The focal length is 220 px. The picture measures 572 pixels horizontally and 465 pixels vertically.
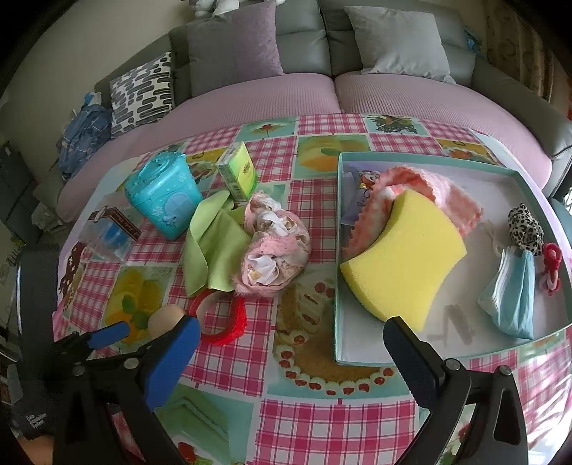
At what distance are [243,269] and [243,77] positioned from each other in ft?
2.832

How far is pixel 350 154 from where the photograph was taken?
0.787 feet

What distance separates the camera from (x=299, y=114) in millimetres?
416

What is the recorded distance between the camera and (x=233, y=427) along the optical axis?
132 mm

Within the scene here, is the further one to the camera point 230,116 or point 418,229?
point 230,116

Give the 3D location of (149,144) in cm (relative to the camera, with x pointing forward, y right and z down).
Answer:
(51.9, -43.5, -33.7)

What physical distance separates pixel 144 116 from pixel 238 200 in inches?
37.96

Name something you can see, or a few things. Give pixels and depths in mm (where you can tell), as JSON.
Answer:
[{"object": "pink knitted cloth", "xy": [439, 193], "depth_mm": 177}, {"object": "teal-rimmed tray", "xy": [338, 250], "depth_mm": 174}, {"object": "yellow sponge", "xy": [404, 258], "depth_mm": 137}, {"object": "leopard scrunchie", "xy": [526, 225]}, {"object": "blue face mask", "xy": [511, 293]}]

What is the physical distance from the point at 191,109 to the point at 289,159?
595 mm

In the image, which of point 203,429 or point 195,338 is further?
point 203,429

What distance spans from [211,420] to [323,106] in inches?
23.70

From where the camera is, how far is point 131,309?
0.696 feet

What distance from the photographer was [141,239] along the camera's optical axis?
276mm

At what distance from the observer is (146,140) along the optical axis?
552mm

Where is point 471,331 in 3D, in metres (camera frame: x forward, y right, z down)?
(0.133, 0.157, 0.068)

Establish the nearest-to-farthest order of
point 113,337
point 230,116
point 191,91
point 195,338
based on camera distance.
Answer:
point 195,338
point 113,337
point 230,116
point 191,91

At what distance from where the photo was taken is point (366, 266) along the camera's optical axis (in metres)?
0.138

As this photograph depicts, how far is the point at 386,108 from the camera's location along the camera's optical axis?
39.2 cm
